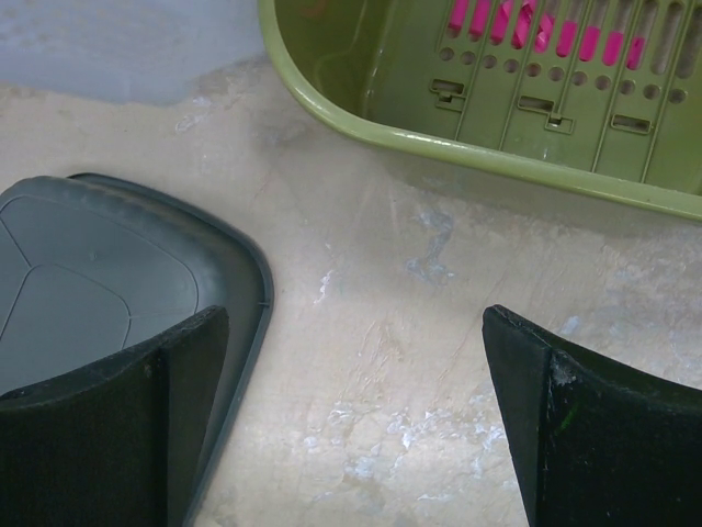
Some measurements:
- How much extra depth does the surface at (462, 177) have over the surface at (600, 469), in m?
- 0.253 m.
